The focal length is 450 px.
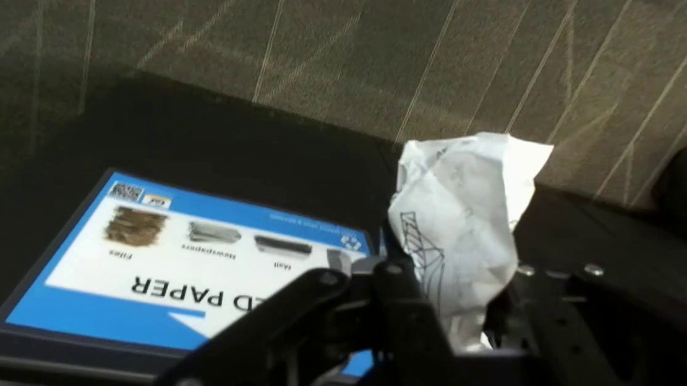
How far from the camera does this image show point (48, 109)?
2.712ft

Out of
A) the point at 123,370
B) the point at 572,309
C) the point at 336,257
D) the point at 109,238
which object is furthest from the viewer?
the point at 336,257

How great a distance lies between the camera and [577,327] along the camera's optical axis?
0.096 m

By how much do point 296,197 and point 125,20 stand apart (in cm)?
50.0

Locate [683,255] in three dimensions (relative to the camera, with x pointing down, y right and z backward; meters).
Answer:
(0.123, 0.665, -0.907)

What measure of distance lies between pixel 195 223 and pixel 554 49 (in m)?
0.802

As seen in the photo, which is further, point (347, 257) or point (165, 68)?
point (165, 68)

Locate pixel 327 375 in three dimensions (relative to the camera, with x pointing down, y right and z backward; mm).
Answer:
(48, -4, -121)

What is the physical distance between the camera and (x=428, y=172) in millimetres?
143

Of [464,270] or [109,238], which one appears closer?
[464,270]

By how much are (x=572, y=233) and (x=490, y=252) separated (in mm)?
769

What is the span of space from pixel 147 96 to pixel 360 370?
556mm

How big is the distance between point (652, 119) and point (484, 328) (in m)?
1.124

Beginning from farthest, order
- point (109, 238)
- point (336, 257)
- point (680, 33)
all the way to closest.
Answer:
point (680, 33) → point (336, 257) → point (109, 238)

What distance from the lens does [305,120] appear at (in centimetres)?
90.4

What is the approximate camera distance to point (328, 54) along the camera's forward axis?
2.794ft

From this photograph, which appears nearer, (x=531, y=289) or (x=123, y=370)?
(x=531, y=289)

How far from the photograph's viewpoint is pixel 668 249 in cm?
91.0

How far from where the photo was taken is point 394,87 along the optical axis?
2.945ft

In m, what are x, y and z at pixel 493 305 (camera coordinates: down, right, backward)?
(0.028, 0.037, -0.114)

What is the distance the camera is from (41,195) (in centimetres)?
38.6

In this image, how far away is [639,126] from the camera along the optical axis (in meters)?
1.023

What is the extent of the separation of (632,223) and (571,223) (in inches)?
9.91
